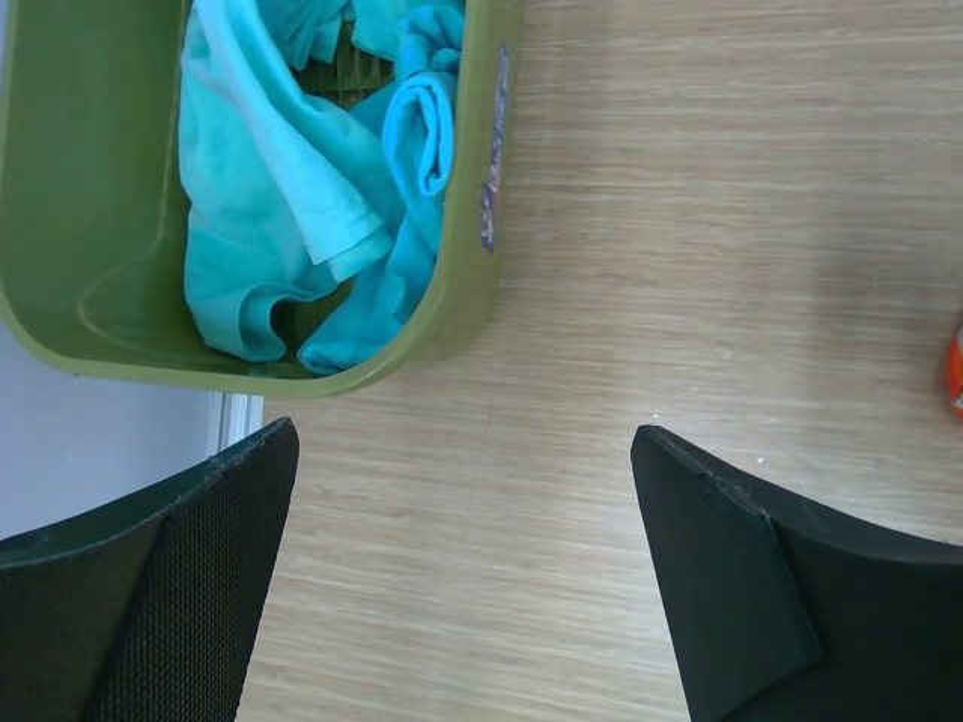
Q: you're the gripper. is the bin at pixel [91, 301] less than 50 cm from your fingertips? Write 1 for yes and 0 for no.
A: 1
